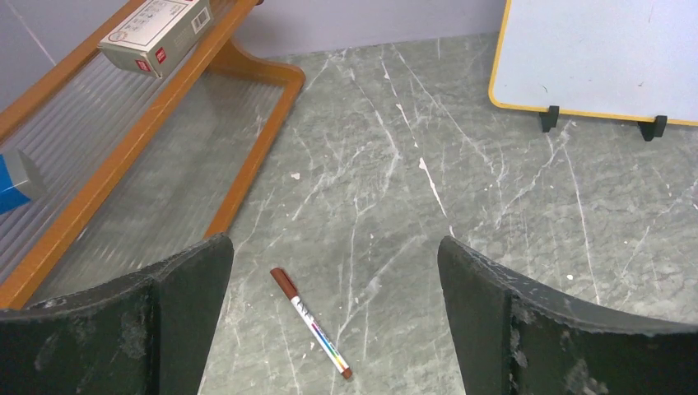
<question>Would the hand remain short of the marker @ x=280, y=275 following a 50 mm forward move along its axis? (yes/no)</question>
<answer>yes</answer>
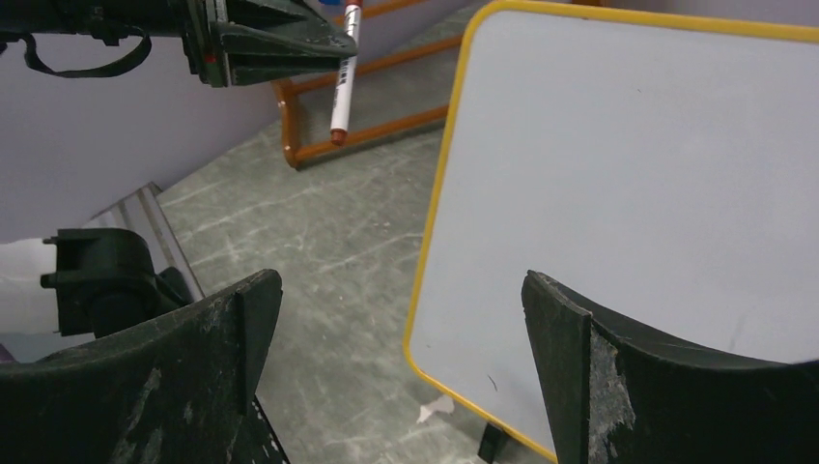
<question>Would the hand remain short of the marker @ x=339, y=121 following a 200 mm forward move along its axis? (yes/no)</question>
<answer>no</answer>
